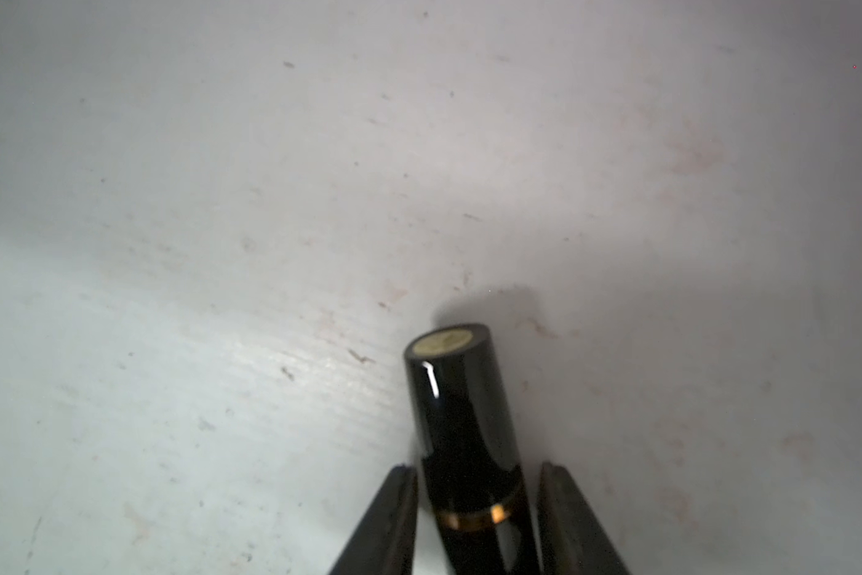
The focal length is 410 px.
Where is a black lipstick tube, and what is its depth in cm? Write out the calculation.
Location: (475, 487)
Edges: (426, 489), (521, 469)
Apparent span = sqrt((521 - 426)^2 + (489 - 469)^2) = 97 px
True span ≈ 1.9 cm
Distance = focal length * true span / apparent span = 410 * 1.9 / 97 = 8.0 cm
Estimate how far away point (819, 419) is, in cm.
8.8
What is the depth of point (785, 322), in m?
0.085
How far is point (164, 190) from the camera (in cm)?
9.3
